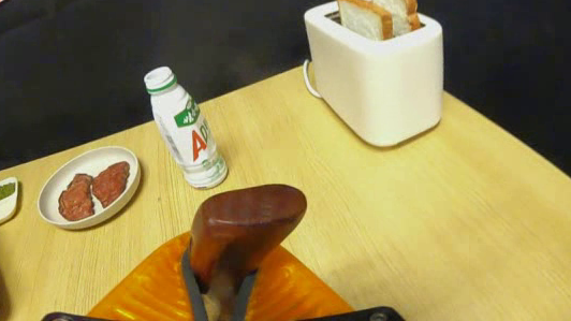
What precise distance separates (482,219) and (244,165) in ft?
1.081

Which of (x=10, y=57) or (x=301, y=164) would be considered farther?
(x=10, y=57)

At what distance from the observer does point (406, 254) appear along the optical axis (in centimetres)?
32.4

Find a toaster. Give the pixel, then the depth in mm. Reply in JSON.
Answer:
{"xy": [377, 70], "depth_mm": 355}

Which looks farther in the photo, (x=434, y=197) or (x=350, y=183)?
(x=350, y=183)

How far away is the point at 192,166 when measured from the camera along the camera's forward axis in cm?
44.3

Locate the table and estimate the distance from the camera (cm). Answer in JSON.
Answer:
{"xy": [437, 212], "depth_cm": 35.1}

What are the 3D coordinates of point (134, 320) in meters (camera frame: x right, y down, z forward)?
(-0.036, 0.052, 0.078)

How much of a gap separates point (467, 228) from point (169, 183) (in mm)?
409

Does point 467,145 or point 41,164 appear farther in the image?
point 41,164

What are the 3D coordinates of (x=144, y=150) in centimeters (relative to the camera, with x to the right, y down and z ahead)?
(-25.3, -1.3, 59.0)

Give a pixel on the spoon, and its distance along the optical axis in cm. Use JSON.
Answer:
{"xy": [242, 222], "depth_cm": 8.7}

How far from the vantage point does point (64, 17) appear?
20.87 inches

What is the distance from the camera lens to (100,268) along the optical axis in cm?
38.5

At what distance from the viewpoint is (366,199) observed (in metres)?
0.396

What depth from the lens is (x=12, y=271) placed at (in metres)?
0.387

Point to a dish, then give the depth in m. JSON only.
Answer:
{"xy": [89, 187], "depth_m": 0.516}

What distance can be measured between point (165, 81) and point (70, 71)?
0.418 m

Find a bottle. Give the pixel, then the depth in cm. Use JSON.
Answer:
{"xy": [188, 128], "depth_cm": 40.5}

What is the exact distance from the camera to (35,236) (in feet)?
1.464

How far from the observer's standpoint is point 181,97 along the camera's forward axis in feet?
1.279

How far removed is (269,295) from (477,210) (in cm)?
31.7
